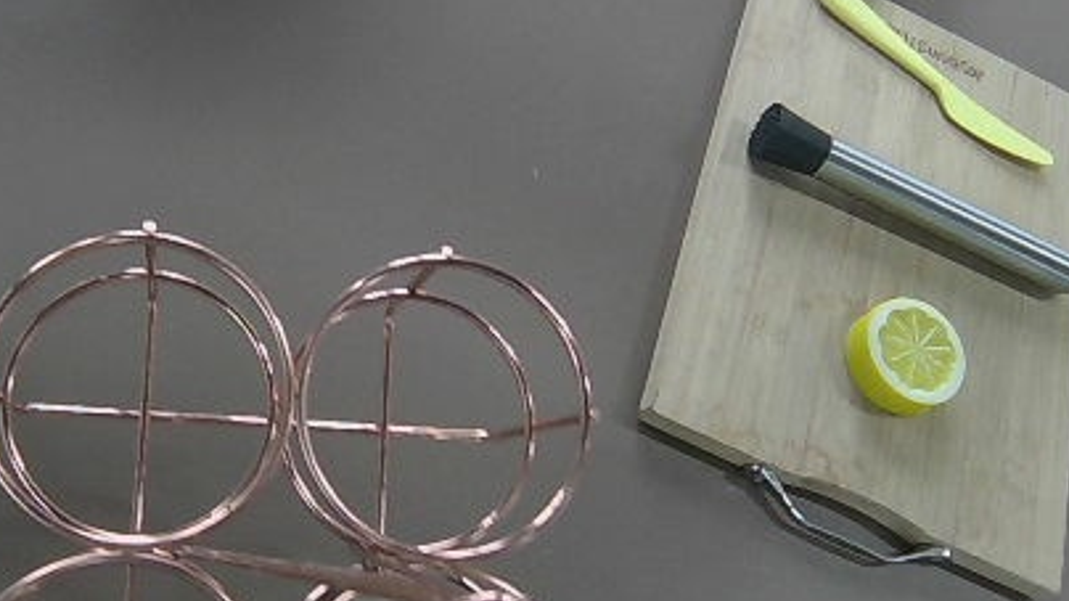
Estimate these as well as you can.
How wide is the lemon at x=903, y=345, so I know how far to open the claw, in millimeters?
55mm

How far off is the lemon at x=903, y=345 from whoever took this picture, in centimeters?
59.2cm

